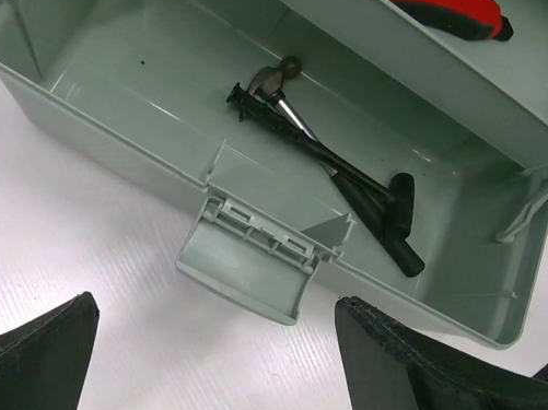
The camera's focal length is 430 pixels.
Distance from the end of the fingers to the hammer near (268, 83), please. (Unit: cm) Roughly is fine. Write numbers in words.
thirty centimetres

